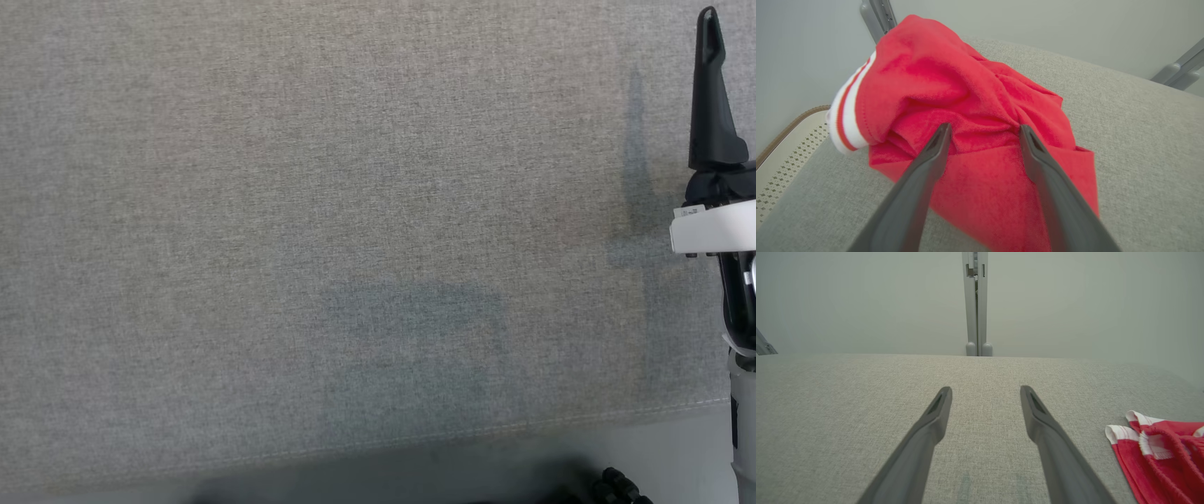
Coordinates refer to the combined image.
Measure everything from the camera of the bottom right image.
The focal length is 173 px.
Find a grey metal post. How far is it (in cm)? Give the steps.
Location: (975, 304)
Edge pixels: (965, 304), (987, 303)
Size in pixels = √((987 - 965)² + (304 - 303)²) = 22 px
Real size ≈ 7.6 cm
Distance from the camera = focal length · real size / size in pixels = 173 · 7.6 / 22 = 59.8 cm
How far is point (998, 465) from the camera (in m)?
0.165
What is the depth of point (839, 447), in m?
0.179
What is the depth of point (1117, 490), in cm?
14.7
